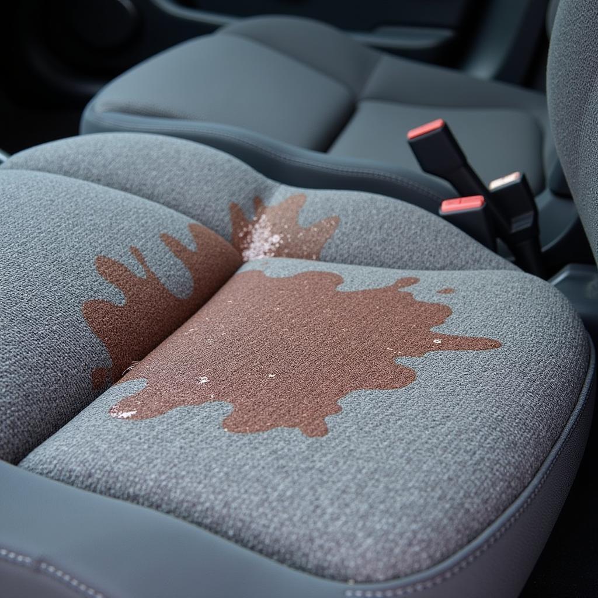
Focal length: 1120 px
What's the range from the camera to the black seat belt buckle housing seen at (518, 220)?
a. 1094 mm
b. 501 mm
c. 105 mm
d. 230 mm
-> a
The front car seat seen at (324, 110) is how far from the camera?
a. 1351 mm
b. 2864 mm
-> a
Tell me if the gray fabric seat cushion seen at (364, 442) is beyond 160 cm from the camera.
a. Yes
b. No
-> b
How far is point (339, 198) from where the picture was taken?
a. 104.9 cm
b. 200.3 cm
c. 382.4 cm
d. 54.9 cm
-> a
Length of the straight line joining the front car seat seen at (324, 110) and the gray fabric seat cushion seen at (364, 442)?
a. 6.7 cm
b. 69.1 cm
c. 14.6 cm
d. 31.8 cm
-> b
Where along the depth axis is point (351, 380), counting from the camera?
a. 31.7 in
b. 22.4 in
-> a
